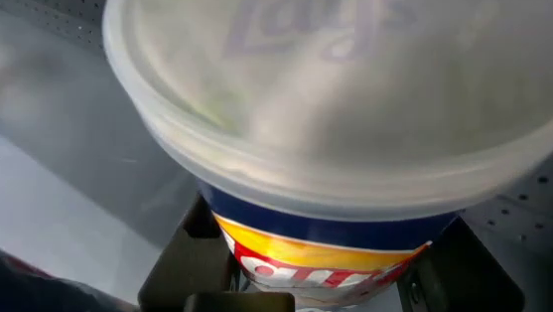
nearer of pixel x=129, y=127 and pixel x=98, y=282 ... Pixel x=98, y=282
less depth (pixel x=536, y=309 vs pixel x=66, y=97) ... Pixel x=536, y=309
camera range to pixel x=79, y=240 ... 13.3 in
